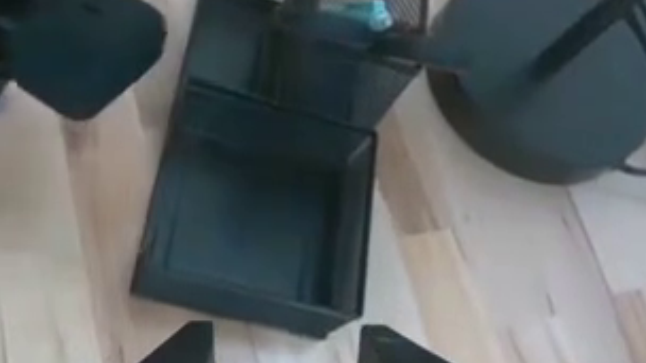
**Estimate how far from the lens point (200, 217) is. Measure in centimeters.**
36.5 cm.

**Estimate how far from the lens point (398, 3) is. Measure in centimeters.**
37.8 cm.

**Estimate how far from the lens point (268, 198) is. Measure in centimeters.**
38.4 cm.

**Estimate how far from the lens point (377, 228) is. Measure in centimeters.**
40.2 cm.

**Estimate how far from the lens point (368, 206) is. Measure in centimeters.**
35.1 cm.

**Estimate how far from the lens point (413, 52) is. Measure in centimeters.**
32.2 cm.

